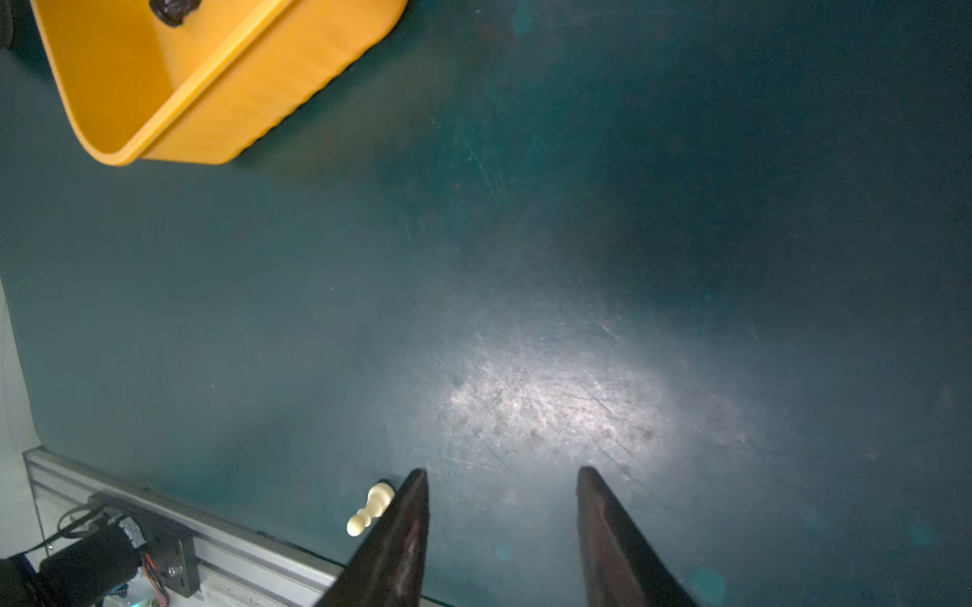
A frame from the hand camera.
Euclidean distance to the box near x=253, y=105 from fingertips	0.239 m
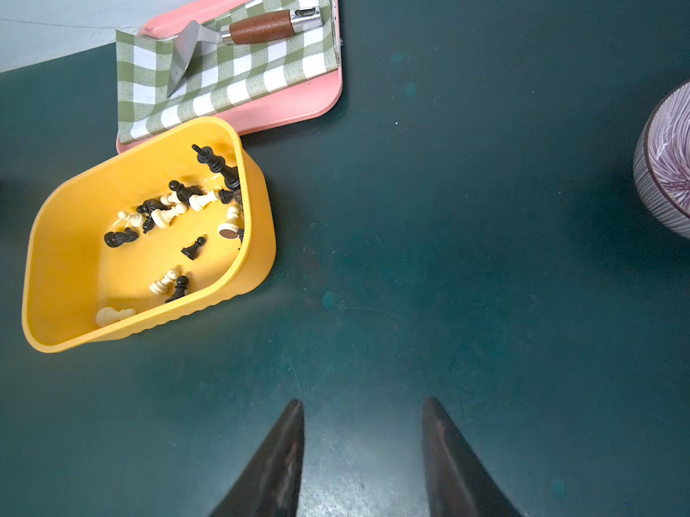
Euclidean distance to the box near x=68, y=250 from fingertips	0.385 m
